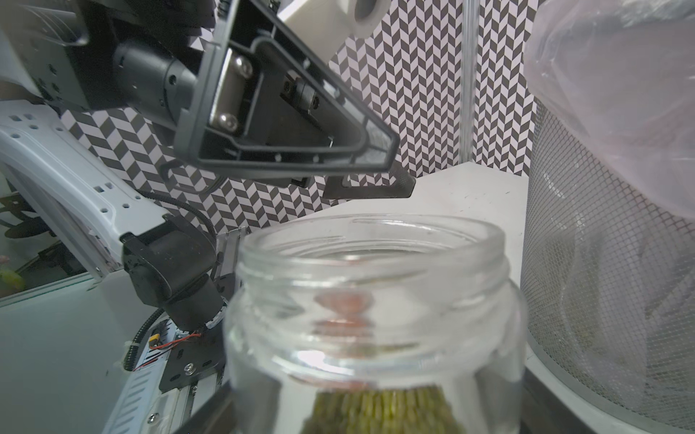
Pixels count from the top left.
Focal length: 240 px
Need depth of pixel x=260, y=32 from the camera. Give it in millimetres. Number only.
99
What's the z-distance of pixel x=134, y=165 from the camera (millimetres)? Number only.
482
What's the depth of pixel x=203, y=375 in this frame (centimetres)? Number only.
27.6
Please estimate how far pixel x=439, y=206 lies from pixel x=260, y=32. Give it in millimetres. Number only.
519
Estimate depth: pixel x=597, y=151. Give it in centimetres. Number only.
11.7
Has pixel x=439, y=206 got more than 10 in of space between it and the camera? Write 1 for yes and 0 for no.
1
